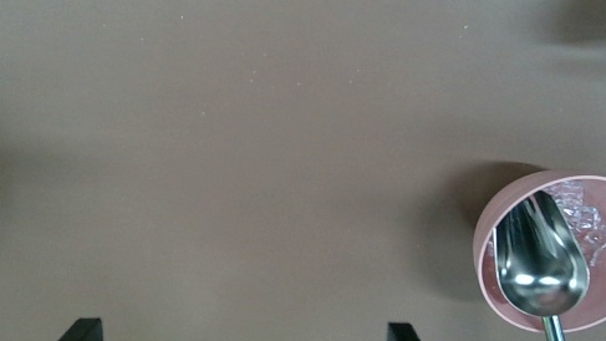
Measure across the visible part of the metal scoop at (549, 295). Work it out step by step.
Actual span ≈ 8.2 cm
Opposite edges: (522, 310), (589, 274)
Span in the image = √((589 - 522)² + (310 - 274)²) = 76 px
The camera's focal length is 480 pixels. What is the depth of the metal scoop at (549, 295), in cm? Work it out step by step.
Depth = focal length · actual span / span in the image = 480 · 8.2 / 76 = 51.8 cm
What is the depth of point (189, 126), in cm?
57.9
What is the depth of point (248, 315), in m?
0.667
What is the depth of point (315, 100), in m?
0.566
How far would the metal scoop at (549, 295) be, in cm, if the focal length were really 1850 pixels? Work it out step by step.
Depth = focal length · actual span / span in the image = 1850 · 8.2 / 76 = 199.6 cm
